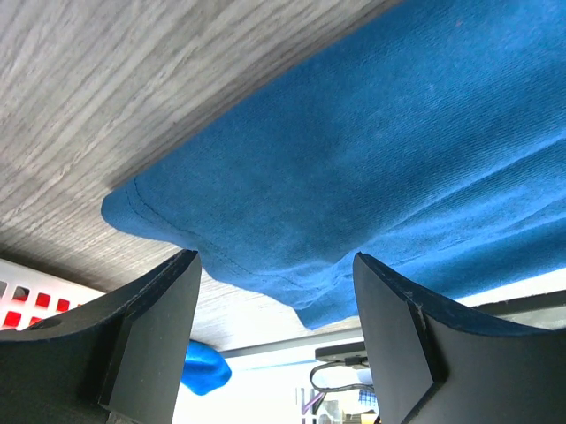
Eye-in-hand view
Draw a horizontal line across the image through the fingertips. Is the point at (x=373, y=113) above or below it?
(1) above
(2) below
(1) above
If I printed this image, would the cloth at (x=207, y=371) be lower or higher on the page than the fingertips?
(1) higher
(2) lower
(2) lower
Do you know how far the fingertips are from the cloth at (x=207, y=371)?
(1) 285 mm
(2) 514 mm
(1) 285 mm
